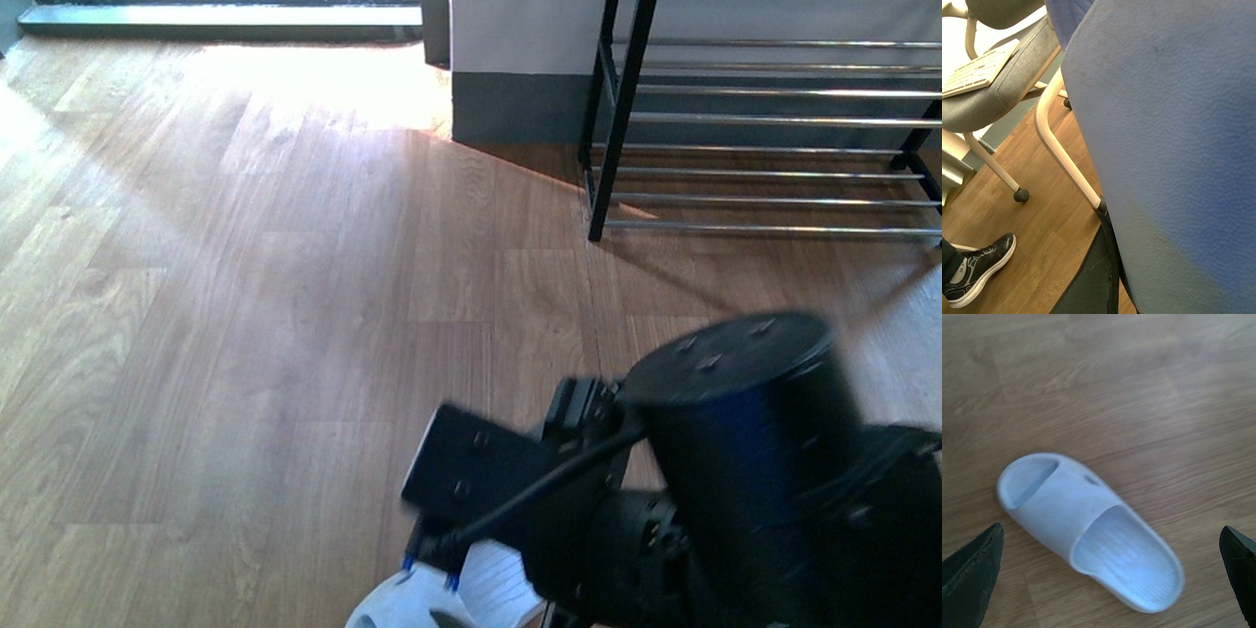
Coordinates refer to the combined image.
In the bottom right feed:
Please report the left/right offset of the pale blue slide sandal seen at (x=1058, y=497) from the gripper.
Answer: 0.043 meters to the left
